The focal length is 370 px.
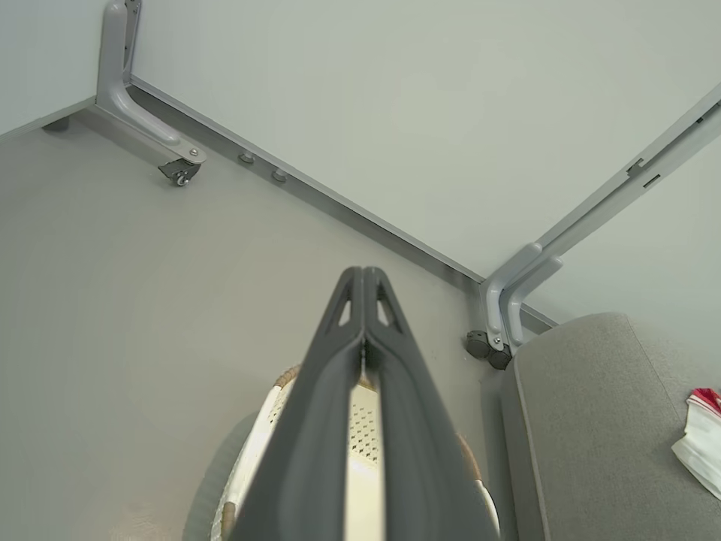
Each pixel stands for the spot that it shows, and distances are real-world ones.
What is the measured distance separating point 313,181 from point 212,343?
0.431 meters

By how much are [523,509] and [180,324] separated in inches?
23.91

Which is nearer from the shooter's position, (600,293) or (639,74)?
(639,74)

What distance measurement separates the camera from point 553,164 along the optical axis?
73.6 cm

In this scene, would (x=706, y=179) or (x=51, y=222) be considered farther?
(x=706, y=179)

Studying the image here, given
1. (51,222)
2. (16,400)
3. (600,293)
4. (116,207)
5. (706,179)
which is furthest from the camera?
(600,293)

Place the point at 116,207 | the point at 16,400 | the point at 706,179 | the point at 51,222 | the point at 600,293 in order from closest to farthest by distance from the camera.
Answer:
1. the point at 16,400
2. the point at 51,222
3. the point at 116,207
4. the point at 706,179
5. the point at 600,293

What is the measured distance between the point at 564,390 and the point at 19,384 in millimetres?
764

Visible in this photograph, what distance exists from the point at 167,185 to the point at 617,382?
843 millimetres

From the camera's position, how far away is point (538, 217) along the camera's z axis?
819 mm

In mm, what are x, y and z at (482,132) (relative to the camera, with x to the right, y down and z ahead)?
(241, -271, 712)

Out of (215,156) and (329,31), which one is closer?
(329,31)

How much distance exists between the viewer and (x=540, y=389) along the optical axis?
647 mm

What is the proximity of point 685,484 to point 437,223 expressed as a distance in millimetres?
605

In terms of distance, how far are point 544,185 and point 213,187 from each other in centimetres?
69.7

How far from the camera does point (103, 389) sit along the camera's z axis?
1.496 feet

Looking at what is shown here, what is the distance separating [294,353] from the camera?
626 mm

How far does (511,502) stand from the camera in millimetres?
668

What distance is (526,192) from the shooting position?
783 mm

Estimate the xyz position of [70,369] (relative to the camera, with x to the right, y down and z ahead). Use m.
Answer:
(-0.365, 0.125, 0.449)

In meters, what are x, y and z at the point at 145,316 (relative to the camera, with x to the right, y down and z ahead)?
(-0.317, 0.068, 0.536)

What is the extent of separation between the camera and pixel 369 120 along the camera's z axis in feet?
2.369

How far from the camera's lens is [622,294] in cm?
92.9
